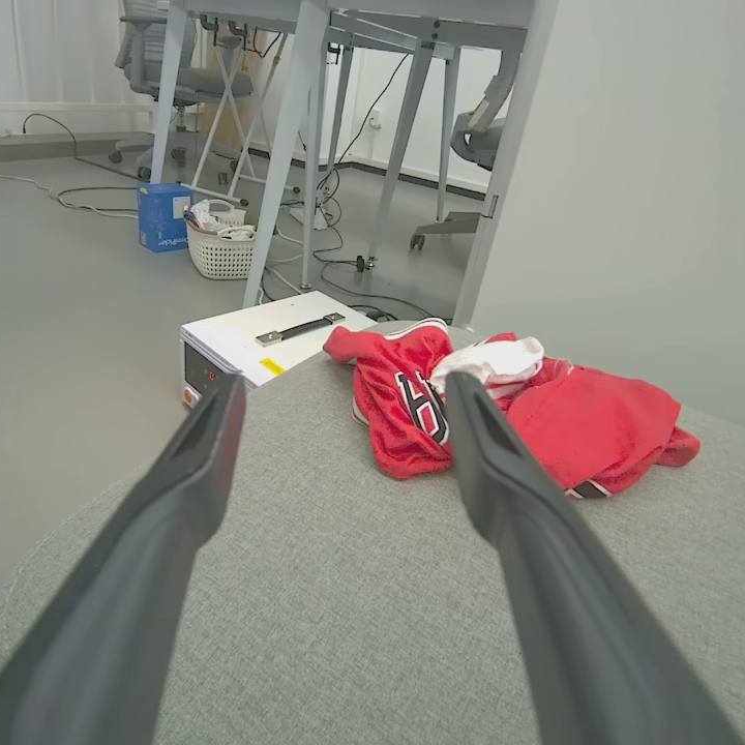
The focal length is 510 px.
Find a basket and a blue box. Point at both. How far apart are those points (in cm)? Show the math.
Basket: at (220, 255), depth ≈ 145.2 cm
Blue box: at (160, 198), depth ≈ 155.1 cm
Gap in the image plane ≈ 28.4 cm
Depth gap = 155.1 − 145.2 = 9.9 cm
Straight-line distance = √(gap in the image plane² + depth gap²) = √(28.4² + 9.9²) = 30.1 cm
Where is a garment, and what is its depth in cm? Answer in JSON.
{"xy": [394, 399], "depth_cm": 33.6}
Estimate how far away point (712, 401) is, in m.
0.642
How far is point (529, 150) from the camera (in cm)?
68.0
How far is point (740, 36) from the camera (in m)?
0.508
